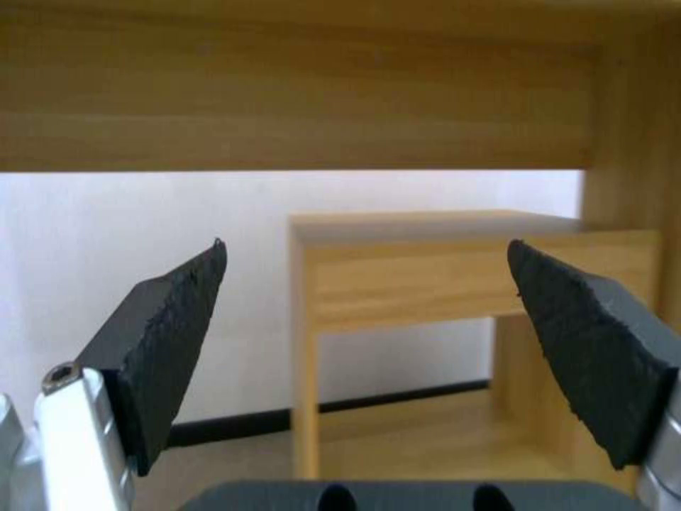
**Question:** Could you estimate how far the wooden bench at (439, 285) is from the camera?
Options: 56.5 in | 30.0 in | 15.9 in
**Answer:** 15.9 in

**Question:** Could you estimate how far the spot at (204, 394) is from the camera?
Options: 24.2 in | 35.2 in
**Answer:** 35.2 in

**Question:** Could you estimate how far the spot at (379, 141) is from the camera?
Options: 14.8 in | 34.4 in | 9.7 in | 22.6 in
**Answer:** 22.6 in

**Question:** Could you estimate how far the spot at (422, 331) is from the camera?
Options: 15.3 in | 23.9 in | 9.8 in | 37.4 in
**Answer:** 37.4 in

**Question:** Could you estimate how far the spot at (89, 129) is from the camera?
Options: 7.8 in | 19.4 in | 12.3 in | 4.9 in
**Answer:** 19.4 in

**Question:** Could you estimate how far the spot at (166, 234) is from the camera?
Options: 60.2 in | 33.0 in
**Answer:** 33.0 in

